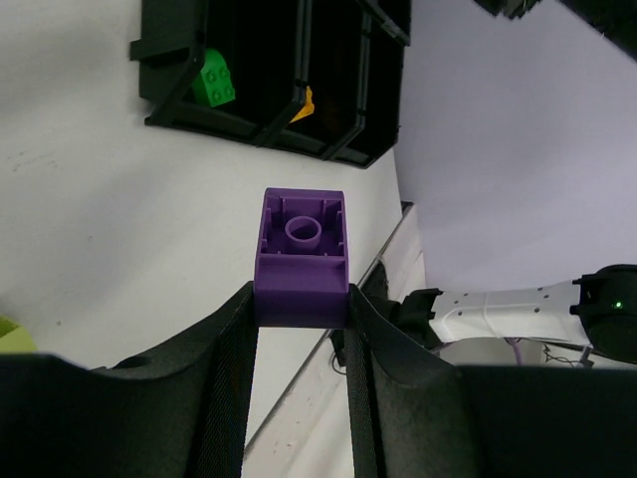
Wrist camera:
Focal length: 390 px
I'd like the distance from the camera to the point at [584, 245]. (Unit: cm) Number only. 70.7
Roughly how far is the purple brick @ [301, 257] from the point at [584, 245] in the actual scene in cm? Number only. 76.1
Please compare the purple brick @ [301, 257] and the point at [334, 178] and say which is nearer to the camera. purple brick @ [301, 257]
